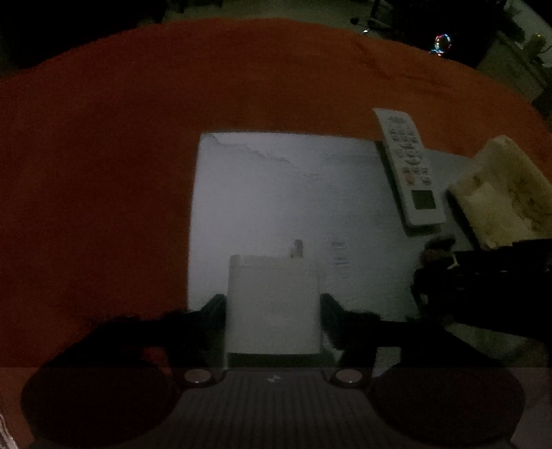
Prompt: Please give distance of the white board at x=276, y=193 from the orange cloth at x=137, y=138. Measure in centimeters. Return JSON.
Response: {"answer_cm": 19.0}

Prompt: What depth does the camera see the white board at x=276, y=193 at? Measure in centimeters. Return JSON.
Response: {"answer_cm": 21.3}

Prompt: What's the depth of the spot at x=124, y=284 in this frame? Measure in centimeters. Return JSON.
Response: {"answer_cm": 20.4}

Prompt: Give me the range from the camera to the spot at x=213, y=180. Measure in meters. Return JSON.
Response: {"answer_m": 0.212}

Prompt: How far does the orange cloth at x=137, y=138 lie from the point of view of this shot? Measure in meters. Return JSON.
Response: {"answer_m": 0.263}

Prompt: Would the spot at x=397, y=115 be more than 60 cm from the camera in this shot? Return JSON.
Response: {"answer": false}

